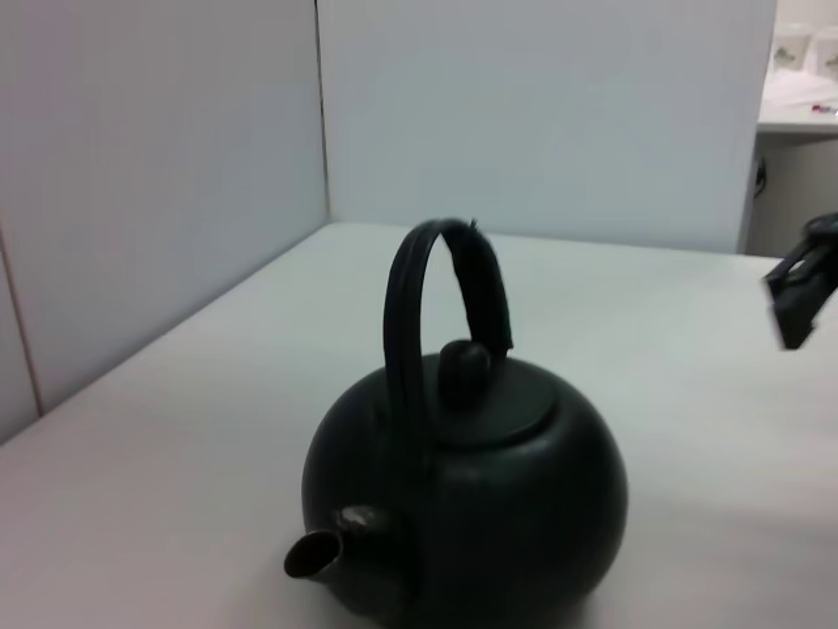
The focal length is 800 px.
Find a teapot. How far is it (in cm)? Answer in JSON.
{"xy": [485, 498], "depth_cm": 28.4}
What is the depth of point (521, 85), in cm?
72.0
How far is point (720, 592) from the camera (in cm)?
34.2
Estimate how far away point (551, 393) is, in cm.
32.2
